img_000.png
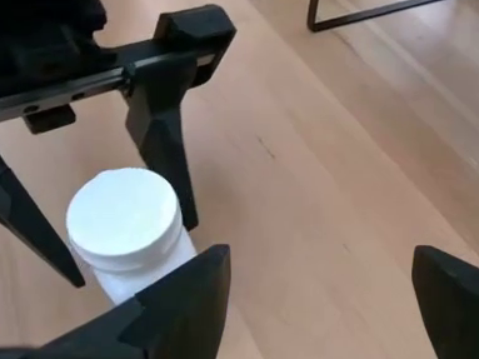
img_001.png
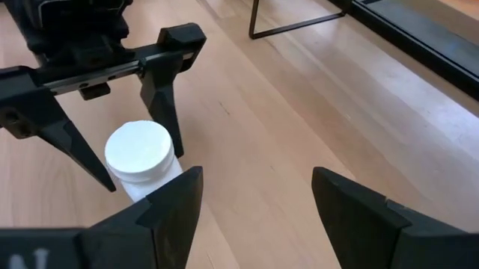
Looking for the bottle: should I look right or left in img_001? Left
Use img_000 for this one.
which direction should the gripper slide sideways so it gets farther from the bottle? Right
